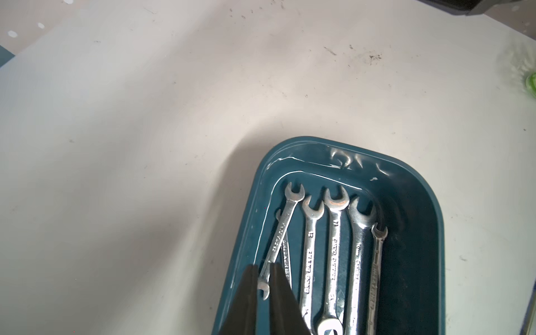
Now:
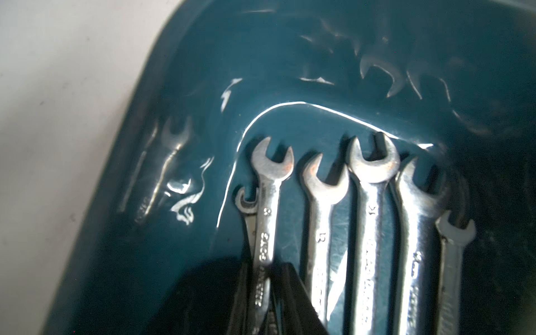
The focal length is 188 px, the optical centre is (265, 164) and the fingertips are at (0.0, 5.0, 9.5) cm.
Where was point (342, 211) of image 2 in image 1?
[321, 223]
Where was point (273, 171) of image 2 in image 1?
[294, 197]
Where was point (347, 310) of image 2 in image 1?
[325, 273]
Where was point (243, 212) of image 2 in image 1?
[277, 219]
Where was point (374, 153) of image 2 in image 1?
[338, 195]
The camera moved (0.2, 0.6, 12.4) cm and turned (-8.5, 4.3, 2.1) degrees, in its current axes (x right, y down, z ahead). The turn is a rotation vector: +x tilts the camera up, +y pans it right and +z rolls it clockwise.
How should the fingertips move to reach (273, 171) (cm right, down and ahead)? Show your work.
In image 1: (294, 197)
Lens distortion: small
Without the rotation = (294, 197) rotated by (8.5, -4.3, -2.1) degrees = (280, 168)
Disparity in x = 280 - 273 = 7 px, too small to triangulate
Depth by eye ≈ 9.7 cm
Right of the camera = (x - centre x) * depth / focal length = (273 - 265) * 9.7 / 188 = 0.4 cm
Down from the camera = (y - centre y) * depth / focal length = (171 - 164) * 9.7 / 188 = 0.4 cm
From the fingertips = (right, down, depth) - fingertips = (0.4, 0.4, 9.7) - (0.0, 5.0, 9.5) = (0.4, -4.6, 0.2) cm
If I closed now, would that point be between the fingertips? no
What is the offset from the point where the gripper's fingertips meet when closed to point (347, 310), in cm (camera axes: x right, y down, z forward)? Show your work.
In image 1: (325, 273)
Lens distortion: small
Without the rotation = (325, 273) rotated by (8.5, -4.3, -2.1) degrees = (309, 235)
Disparity in y = 235 - 310 = -75 px
Pixels from centre = 235 - 164 = 71 px
Depth = (focal length * move down - pixels from centre * move ahead) / disparity = (188 * 0.6 - 71 * 12.4) / (-75) = (112.8 - 880.4) / (-75) = -767.6 / (-75) = 10.2 cm
Right of the camera ≈ 4.5 cm
Down from the camera ≈ 7.5 cm
From the fingertips = (right, down, depth) - fingertips = (4.5, 7.5, 10.2) - (0.0, 5.0, 9.5) = (4.5, 2.5, 0.7) cm
If I closed now, would that point be between the fingertips? no
